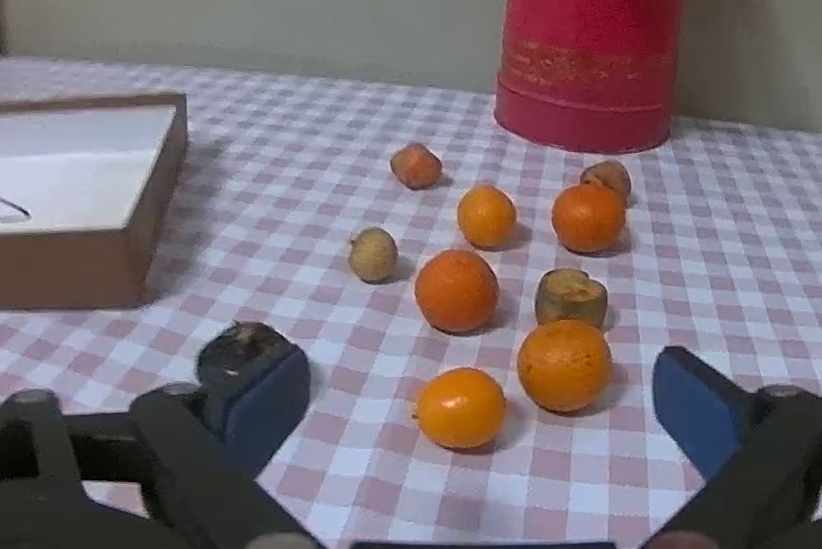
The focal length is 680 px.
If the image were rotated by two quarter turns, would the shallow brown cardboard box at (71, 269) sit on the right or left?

right

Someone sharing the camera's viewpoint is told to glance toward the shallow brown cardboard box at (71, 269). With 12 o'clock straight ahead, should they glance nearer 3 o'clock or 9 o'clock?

9 o'clock

